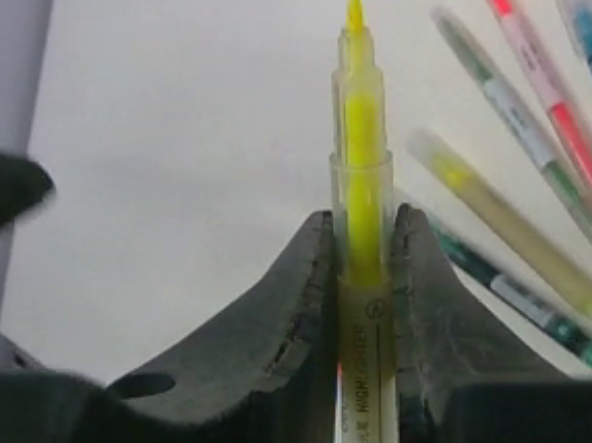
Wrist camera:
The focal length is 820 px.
closer: the spot at pixel <522, 3> or the spot at pixel <148, 315>	the spot at pixel <522, 3>
distance from camera to the spot at pixel <145, 197>	566mm
the spot at pixel <5, 201> distance from lens	250mm
lens-to-spot at pixel <79, 313> distance	626mm
distance from the spot at pixel <187, 46> to the spot at pixel <145, 197>	105mm
the spot at pixel <522, 3> / the spot at pixel <148, 315> distance	326mm
the spot at pixel <187, 46> distance from lens	542mm
the spot at pixel <79, 313> to the spot at pixel <5, 201> straight line	390mm
